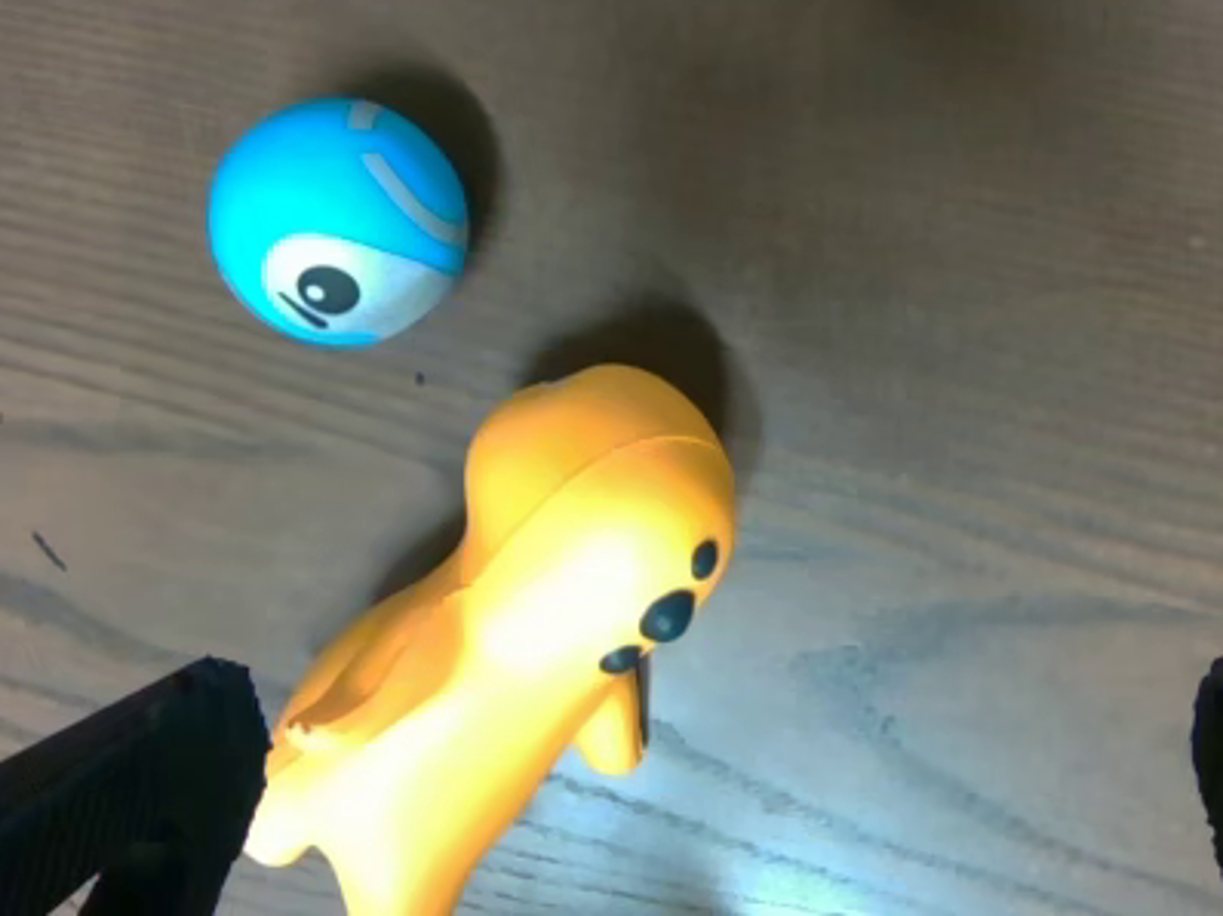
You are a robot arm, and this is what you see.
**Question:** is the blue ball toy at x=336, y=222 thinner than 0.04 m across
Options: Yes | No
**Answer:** No

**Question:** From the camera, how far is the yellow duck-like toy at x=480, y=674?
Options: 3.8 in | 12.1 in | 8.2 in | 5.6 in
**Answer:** 8.2 in

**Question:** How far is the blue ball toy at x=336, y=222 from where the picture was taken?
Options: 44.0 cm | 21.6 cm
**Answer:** 21.6 cm

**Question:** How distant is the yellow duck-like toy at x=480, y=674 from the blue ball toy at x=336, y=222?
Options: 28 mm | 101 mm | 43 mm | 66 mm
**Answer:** 101 mm

